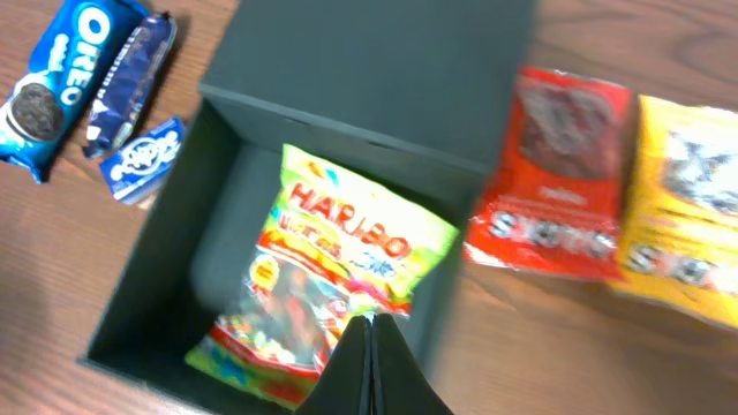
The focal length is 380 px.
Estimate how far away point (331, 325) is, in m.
0.263
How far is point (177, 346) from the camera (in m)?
0.286
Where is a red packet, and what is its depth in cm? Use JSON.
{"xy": [554, 173], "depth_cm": 27.4}
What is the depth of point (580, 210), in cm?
27.3
